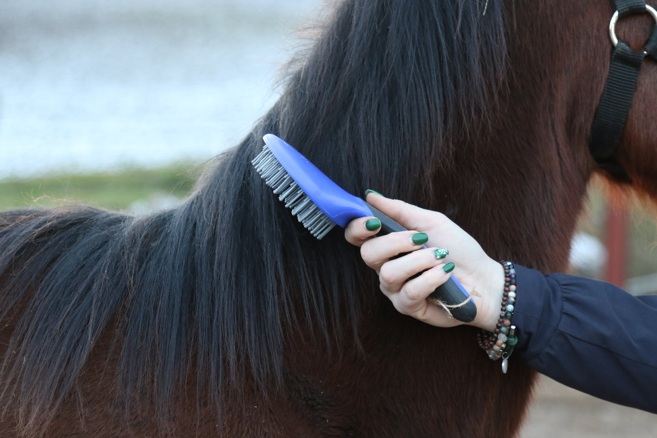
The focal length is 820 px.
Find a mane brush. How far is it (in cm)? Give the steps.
Position in the image: (336, 208)
Edges: (261, 153), (475, 313)
Span in pixels = sqrt((475 - 261)**2 + (313 - 153)**2) = 267 px
True span ~ 21.7 cm
Distance from the camera = focal length * true span / span in pixels = 820 * 21.7 / 267 = 66.6 cm
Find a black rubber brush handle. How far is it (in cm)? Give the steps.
Position in the image: (441, 290)
Edges: (365, 203), (473, 319)
Span in pixels = sqrt((473 - 365)**2 + (319 - 203)**2) = 158 px
True span ~ 12.7 cm
Distance from the camera = focal length * true span / span in pixels = 820 * 12.7 / 158 = 65.9 cm
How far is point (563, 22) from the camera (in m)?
0.693
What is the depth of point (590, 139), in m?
0.724
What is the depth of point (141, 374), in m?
0.668
